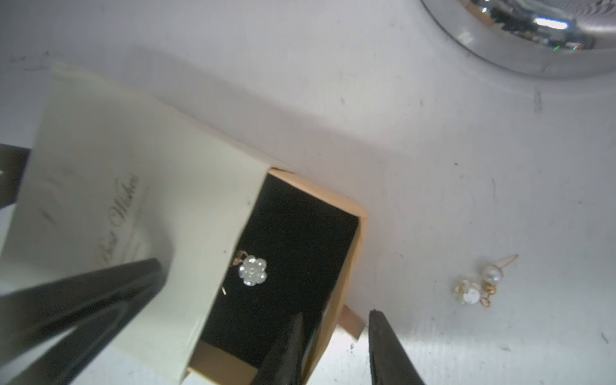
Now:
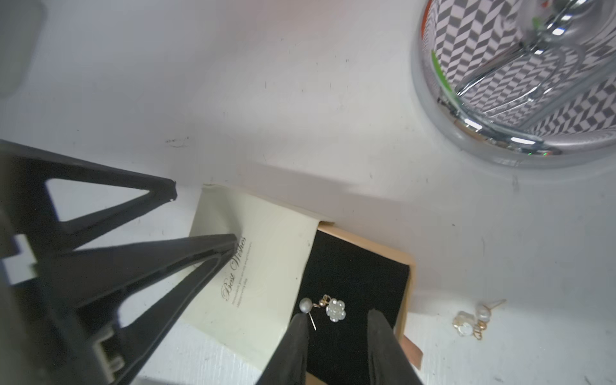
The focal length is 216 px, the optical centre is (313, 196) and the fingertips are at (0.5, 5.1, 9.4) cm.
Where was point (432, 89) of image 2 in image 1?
out of view
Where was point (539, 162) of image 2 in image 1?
[570, 64]
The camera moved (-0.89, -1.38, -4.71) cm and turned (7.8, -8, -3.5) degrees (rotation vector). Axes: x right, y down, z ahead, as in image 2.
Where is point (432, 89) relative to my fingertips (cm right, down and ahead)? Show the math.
In image 1: out of view, so can't triangulate
Depth ≈ 13.7 cm
Right of the camera ≈ 7.6 cm
Down from the camera ≈ -6.3 cm
From the fingertips = (right, down, depth) − fingertips = (7.6, -6.3, 13.7) − (0.5, 5.1, 9.4) = (7.1, -11.4, 4.3) cm
Is that point where the fingertips would close? no
